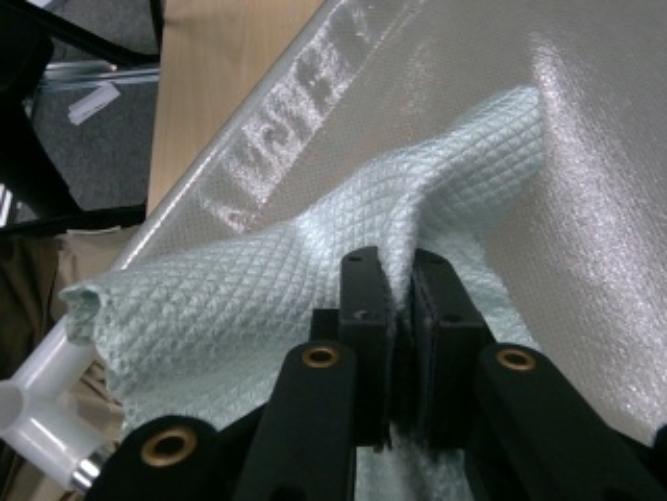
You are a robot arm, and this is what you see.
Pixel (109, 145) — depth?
1153 millimeters.
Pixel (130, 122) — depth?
1176 millimeters.
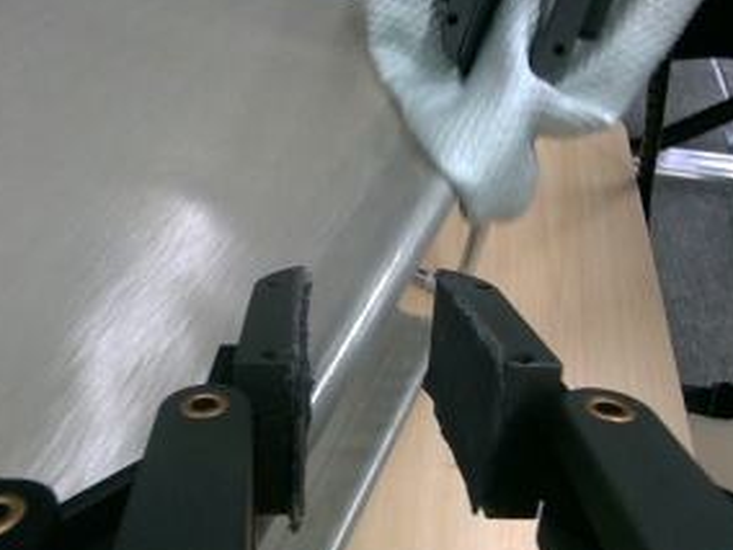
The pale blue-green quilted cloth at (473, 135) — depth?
161 millimeters.
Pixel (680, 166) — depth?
1334 millimeters.
